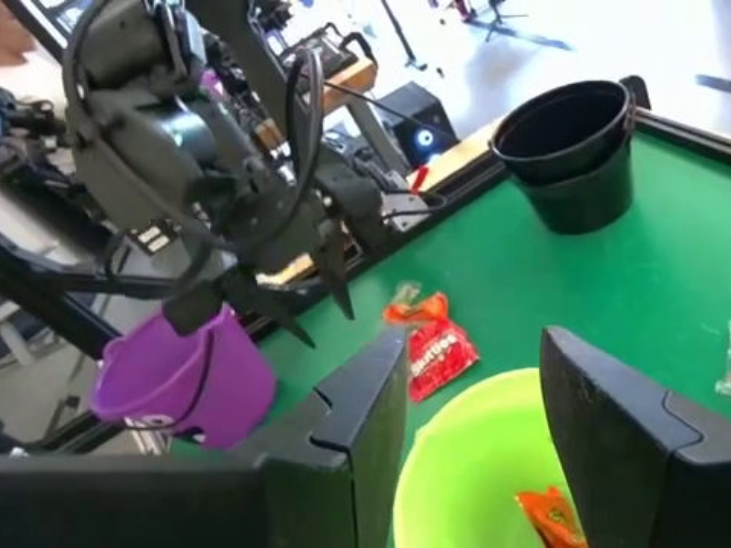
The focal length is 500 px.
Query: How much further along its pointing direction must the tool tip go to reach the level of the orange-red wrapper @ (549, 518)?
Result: I'd say 0.160 m.
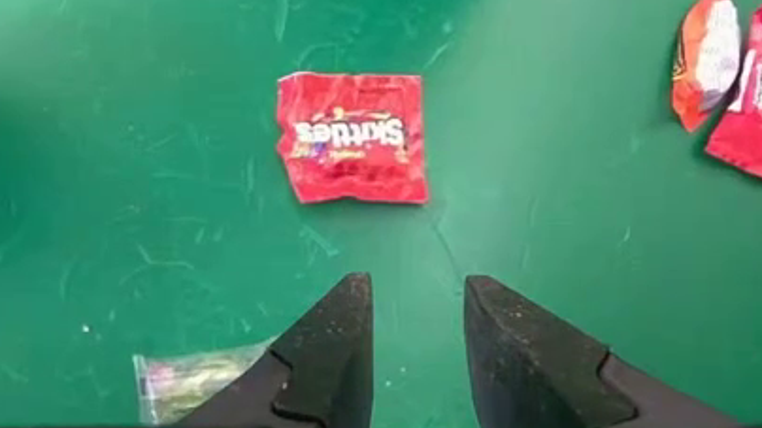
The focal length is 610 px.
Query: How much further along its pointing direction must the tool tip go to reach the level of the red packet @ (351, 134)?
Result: I'd say 0.218 m.
